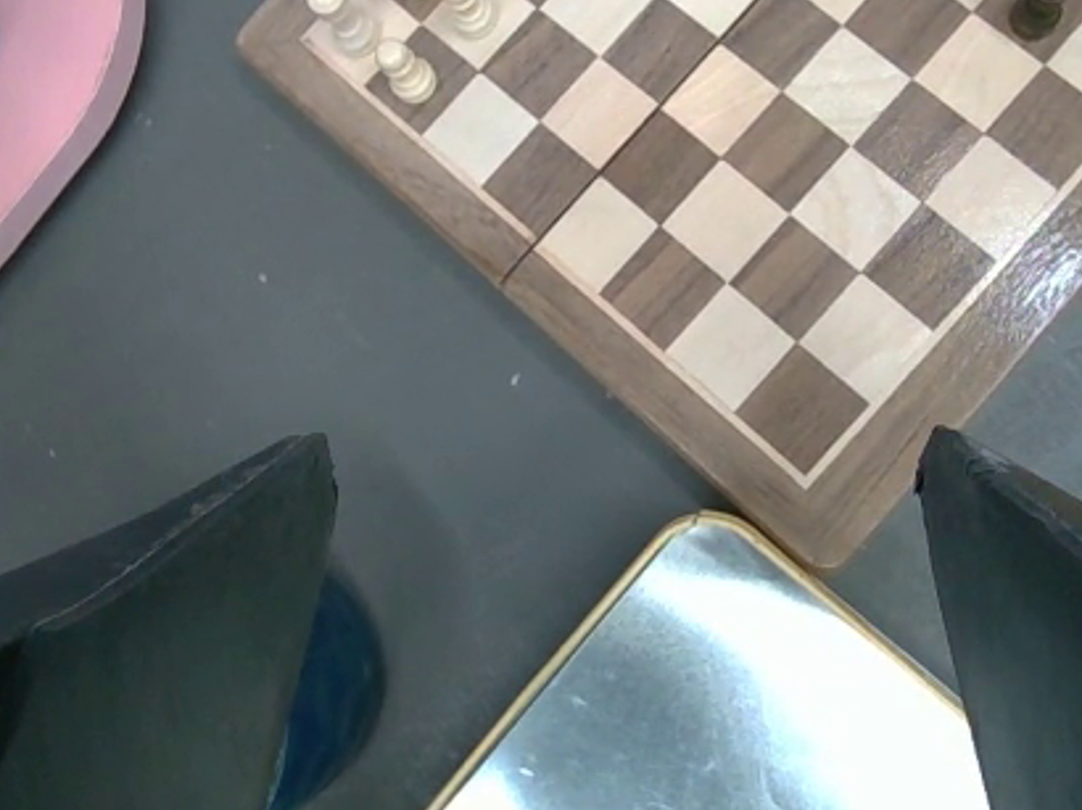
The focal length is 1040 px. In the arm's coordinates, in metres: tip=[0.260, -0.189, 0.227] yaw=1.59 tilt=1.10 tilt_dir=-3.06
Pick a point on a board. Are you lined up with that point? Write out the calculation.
Board: at (814, 91)
Spot straight below the gripper: (703, 513)
Offset right in the picture ~ 0.039 m
Offset up in the picture ~ 0.139 m
Picture right, in the arm's axes = (cos(yaw), sin(yaw)) = (cos(1.59), sin(1.59)) = (-0.019, 1.000)
Picture up, in the arm's axes = (-sin(yaw), cos(yaw)) = (-1.000, -0.019)
Move = offset right * picture right + offset up * picture up = 0.039 * (-0.019, 1.000) + 0.139 * (-1.000, -0.019) = (-0.140, 0.036) m
New position = tip + move = (0.260, -0.189) + (-0.140, 0.036) = (0.120, -0.153) m
Length of the move = sqrt((-0.140)**2 + 0.036**2) = 0.145 m
Lined up (within 0.02 m)? 0.145 >= 0.02, so no
